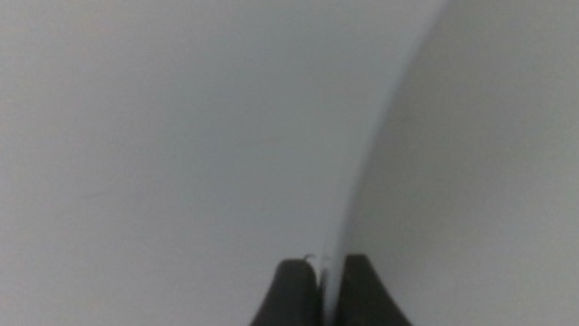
Comparing the point at (489, 17) with the point at (274, 117), the object at greater depth is the point at (274, 117).
Between the point at (423, 106) and the point at (353, 52), the distance is 97 mm.
The distance from the camera to the point at (262, 264) is 225 mm.
The actual distance between the point at (25, 63) and the point at (274, 117) is close to 74 mm.
From the look of it, the point at (25, 63) is 200 mm from the camera.
